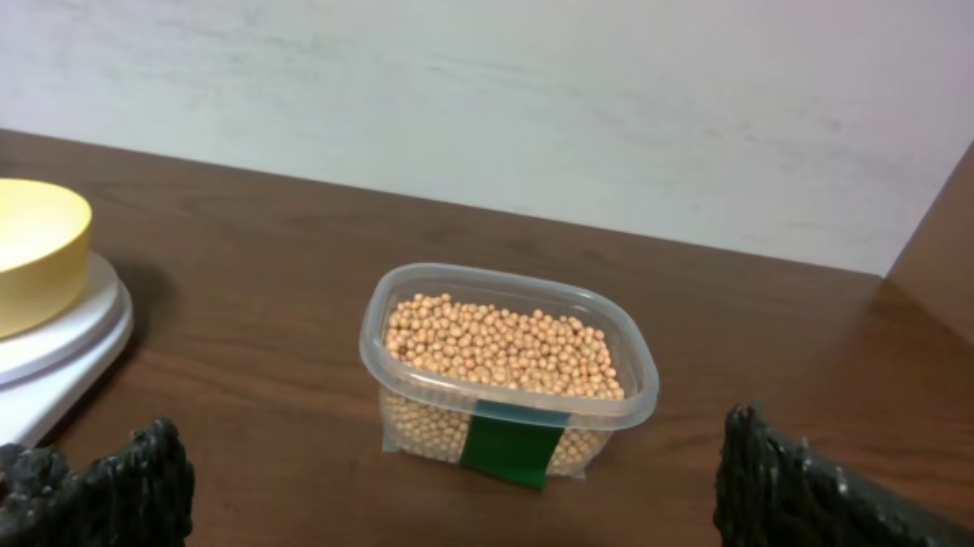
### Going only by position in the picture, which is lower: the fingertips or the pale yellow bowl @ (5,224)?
the fingertips

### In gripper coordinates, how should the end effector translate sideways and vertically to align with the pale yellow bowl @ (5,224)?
left: 0.264m, then down: 0.027m

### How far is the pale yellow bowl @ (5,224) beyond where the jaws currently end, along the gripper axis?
around 0.229m

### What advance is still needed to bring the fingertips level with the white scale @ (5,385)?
around 0.149m

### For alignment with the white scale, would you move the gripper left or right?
left

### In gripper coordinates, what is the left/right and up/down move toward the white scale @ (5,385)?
left: 0.223m, then down: 0.087m

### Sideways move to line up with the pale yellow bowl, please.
left: 0.264m

